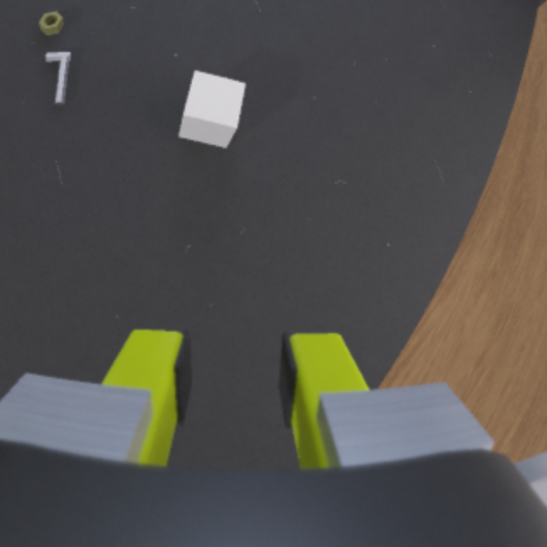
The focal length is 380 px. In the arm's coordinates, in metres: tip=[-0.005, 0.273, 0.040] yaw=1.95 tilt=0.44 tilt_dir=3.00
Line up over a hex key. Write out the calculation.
Hex key: at (63, 74)
Spot straight below the gripper: (184, 323)
Offset right in the picture ≈ -0.095 m
Offset up in the picture ≈ 0.158 m
Picture right, in the arm's axes = (cos(yaw), sin(yaw)) = (cos(1.95), sin(1.95)) = (-0.370, 0.929)
Picture up, in the arm's axes = (-sin(yaw), cos(yaw)) = (-0.929, -0.370)
Move = offset right * picture right + offset up * picture up = -0.095 * (-0.370, 0.929) + 0.158 * (-0.929, -0.370) = (-0.112, -0.147) m
Goal = tip + move = (-0.005, 0.273) + (-0.112, -0.147) = (-0.117, 0.126) m
Distance to move = sqrt((-0.112)^2 + (-0.147)^2) = 0.185 m
Lined up before moving (within 0.02 m)? 0.185 >= 0.02, so no
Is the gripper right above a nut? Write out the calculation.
Nut: at (47, 21)
Spot straight below the gripper: (184, 323)
Offset right in the picture ≈ -0.120 m
Offset up in the picture ≈ 0.209 m
Picture right, in the arm's axes = (cos(yaw), sin(yaw)) = (cos(1.95), sin(1.95)) = (-0.370, 0.929)
Picture up, in the arm's axes = (-sin(yaw), cos(yaw)) = (-0.929, -0.370)
Move = offset right * picture right + offset up * picture up = -0.120 * (-0.370, 0.929) + 0.209 * (-0.929, -0.370) = (-0.150, -0.189) m
Goal = tip + move = (-0.005, 0.273) + (-0.150, -0.189) = (-0.155, 0.084) m
Distance to move = sqrt((-0.150)^2 + (-0.189)^2) = 0.241 m
Lined up (within 0.02 m)? 0.241 >= 0.02, so no
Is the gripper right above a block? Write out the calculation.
Block: at (212, 110)
Spot straight below the gripper: (184, 323)
Offset right in the picture ≈ 0.007 m
Offset up in the picture ≈ 0.125 m
Picture right, in the arm's axes = (cos(yaw), sin(yaw)) = (cos(1.95), sin(1.95)) = (-0.370, 0.929)
Picture up, in the arm's axes = (-sin(yaw), cos(yaw)) = (-0.929, -0.370)
Move = offset right * picture right + offset up * picture up = 0.007 * (-0.370, 0.929) + 0.125 * (-0.929, -0.370) = (-0.119, -0.040) m
Goal = tip + move = (-0.005, 0.273) + (-0.119, -0.040) = (-0.124, 0.233) m
Distance to move = sqrt((-0.119)^2 + (-0.040)^2) = 0.126 m
Lined up (within 0.02 m)? 0.126 >= 0.02, so no
